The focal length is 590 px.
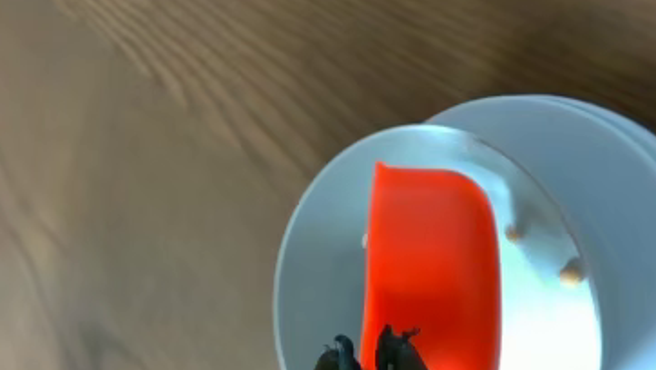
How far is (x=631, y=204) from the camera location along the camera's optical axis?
18.3 centimetres

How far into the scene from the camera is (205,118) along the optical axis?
16.12 inches

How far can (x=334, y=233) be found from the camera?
0.23m

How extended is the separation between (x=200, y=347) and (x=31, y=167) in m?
0.33

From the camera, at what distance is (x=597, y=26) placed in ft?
0.76

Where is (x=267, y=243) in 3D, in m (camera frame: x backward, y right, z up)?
(-0.355, -0.036, -0.035)

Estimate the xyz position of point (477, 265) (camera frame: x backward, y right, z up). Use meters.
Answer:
(-0.124, 0.032, -0.017)

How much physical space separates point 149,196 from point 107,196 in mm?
65

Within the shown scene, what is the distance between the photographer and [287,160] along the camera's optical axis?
0.35 m

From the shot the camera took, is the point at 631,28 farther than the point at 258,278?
No

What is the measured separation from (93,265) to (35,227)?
127 millimetres

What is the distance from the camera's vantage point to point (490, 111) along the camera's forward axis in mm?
219

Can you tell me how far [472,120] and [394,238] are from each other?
0.11m

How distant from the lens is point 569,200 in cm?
19.5

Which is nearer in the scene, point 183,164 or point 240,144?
point 240,144

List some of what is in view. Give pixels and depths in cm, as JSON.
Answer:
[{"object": "scoop", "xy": [434, 274], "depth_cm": 12.0}]

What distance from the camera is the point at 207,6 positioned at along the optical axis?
42.0 centimetres

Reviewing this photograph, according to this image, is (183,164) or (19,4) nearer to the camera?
(183,164)
